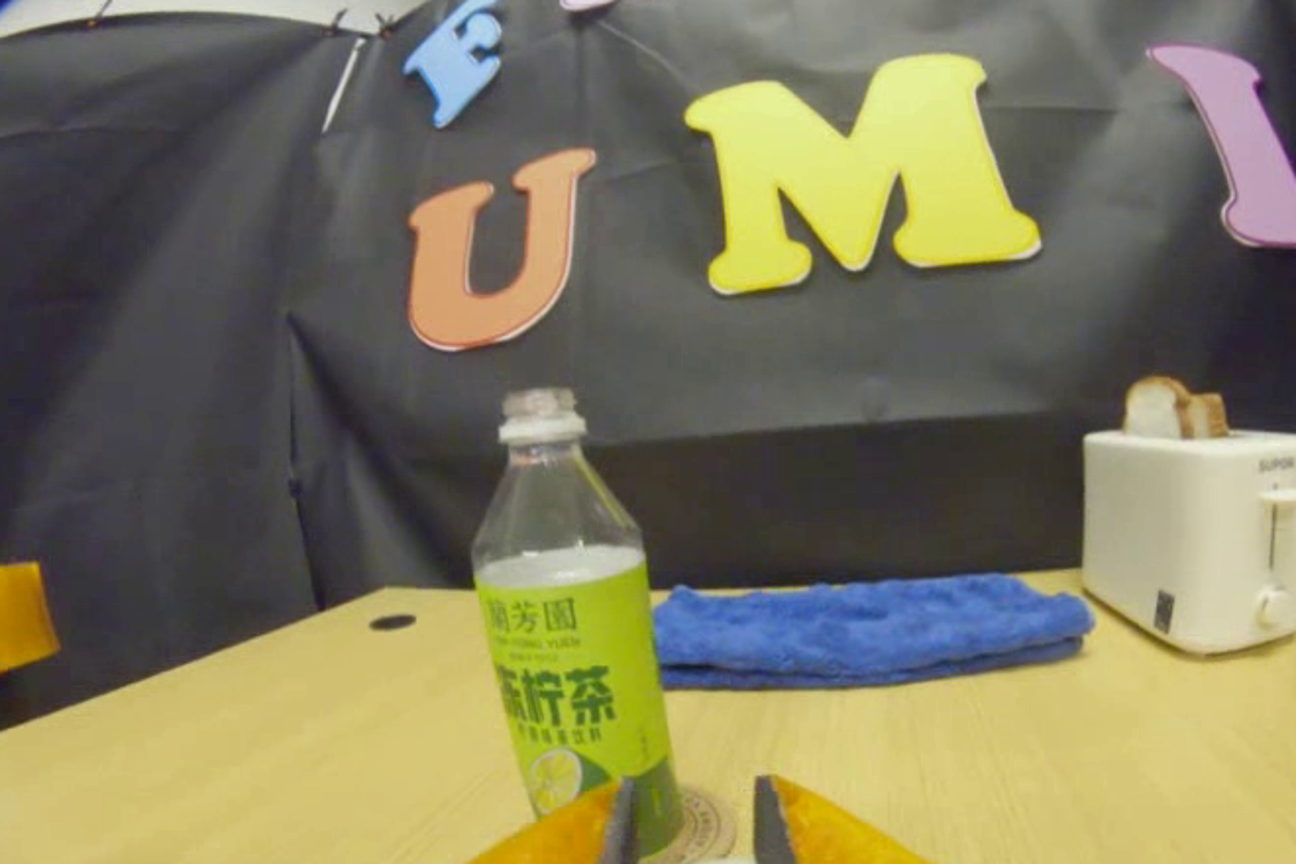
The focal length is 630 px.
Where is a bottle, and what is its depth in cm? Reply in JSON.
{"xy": [554, 548], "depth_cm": 19.3}
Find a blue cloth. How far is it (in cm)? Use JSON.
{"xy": [878, 633], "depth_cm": 43.8}
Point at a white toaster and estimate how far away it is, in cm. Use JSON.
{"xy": [1200, 505], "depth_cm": 31.1}
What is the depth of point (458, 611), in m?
0.666
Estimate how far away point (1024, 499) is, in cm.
55.8
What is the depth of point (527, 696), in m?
0.194
